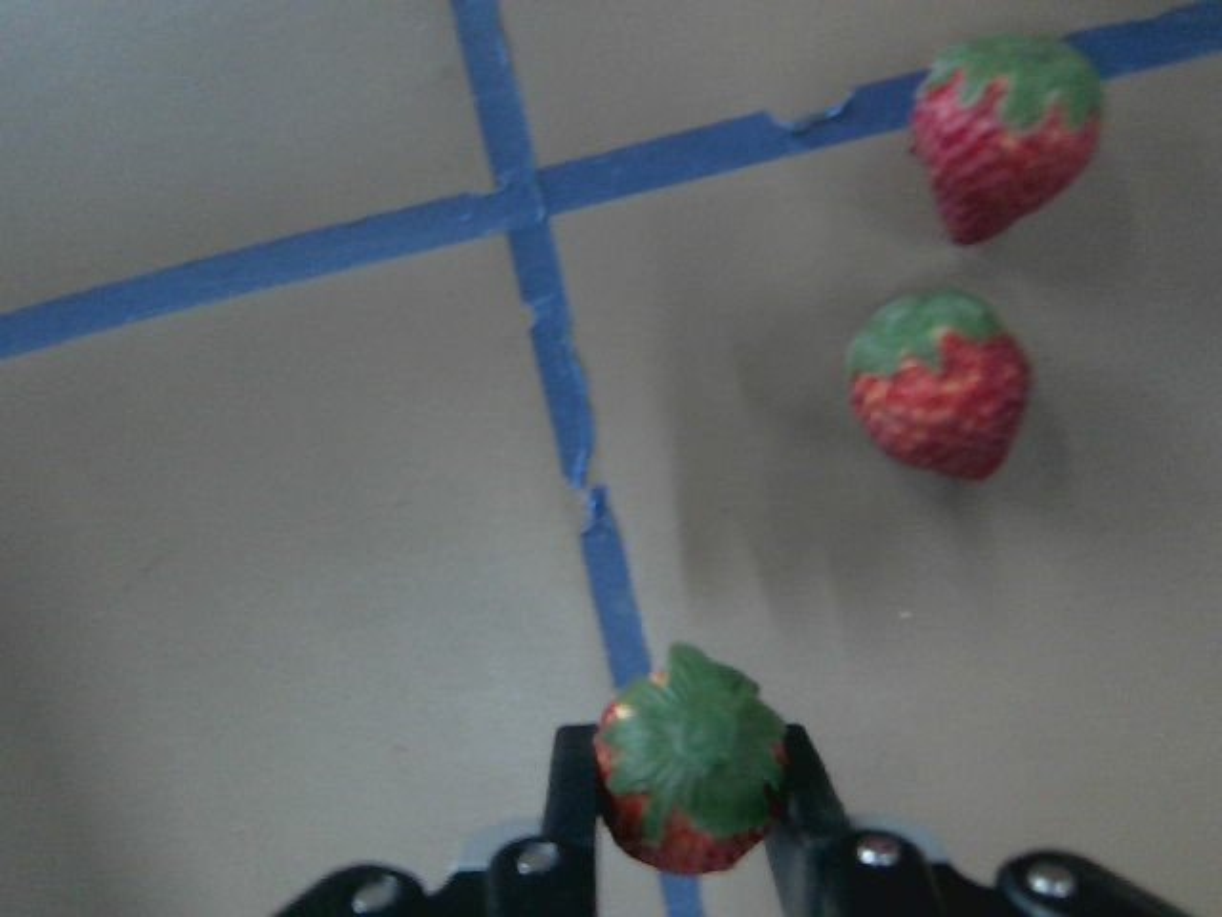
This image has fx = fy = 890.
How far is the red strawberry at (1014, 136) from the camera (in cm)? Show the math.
Actual size ~ 3.0 cm
Edges: (974, 41), (1043, 202)
Apparent size = sqrt((1043 - 974)**2 + (202 - 41)**2) = 175 px
Distance from the camera = focal length * actual size / apparent size = 890 * 3.0 / 175 = 15.3 cm
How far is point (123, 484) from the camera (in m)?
0.213
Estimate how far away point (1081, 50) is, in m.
0.170
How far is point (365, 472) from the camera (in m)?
0.204
